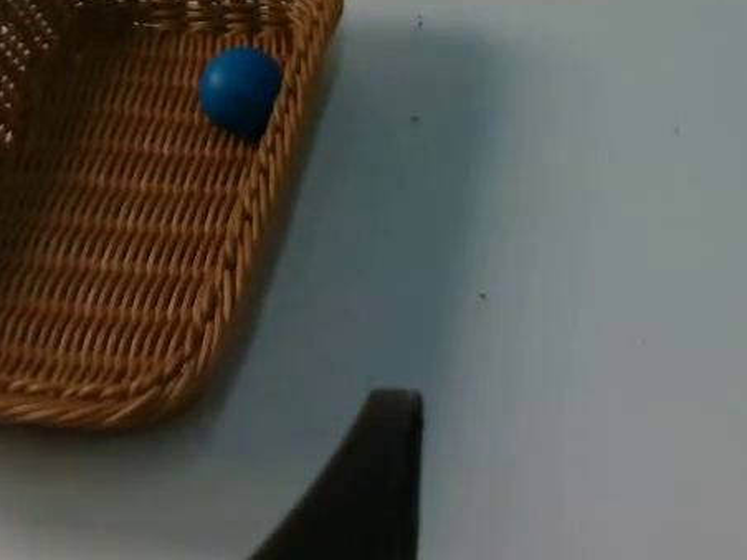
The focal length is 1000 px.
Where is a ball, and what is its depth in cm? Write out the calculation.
Position in the image: (240, 90)
Opposite edges: (223, 131), (253, 47)
Span in the image = √((253 - 223)² + (131 - 47)²) = 89 px
Physical span ≈ 4.5 cm
Depth = focal length · physical span / span in the image = 1000 · 4.5 / 89 = 50.6 cm
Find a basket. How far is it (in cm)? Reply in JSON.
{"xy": [32, 281], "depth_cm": 47.2}
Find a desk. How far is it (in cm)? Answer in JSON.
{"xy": [694, 132], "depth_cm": 52.3}
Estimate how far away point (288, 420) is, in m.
0.426
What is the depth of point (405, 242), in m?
0.485
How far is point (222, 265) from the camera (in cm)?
40.5
